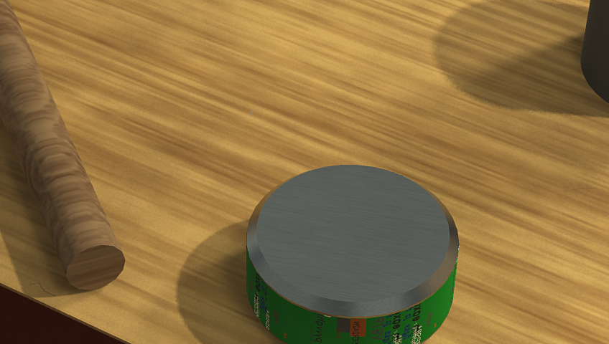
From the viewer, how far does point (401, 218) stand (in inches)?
27.52

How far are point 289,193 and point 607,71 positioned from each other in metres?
0.18

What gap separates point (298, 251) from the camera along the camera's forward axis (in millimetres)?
685

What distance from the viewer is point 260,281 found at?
0.68 metres

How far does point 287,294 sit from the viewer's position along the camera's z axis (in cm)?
67.2

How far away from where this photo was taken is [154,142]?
0.78 meters

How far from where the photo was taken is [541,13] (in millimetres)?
855

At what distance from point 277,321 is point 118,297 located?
0.07 metres

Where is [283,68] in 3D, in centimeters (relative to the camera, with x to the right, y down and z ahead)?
(-1.0, -4.9, 82.0)

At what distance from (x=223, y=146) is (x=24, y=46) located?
103 mm

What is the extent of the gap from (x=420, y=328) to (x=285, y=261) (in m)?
0.06

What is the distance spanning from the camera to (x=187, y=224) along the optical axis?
2.439ft

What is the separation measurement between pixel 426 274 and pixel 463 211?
8.2 cm

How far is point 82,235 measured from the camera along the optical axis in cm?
70.2

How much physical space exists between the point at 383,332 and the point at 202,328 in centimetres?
7.6

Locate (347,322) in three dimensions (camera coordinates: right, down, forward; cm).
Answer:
(1.6, 5.8, 66.8)

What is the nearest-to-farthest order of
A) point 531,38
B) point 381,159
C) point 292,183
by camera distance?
point 292,183 → point 381,159 → point 531,38

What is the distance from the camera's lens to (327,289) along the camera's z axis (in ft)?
2.20

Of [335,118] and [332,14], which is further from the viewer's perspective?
[332,14]

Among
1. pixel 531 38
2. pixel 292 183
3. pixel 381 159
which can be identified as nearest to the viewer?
pixel 292 183

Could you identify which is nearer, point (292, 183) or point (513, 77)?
point (292, 183)

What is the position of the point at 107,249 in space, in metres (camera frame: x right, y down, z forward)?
(-0.079, 0.031, 0.702)
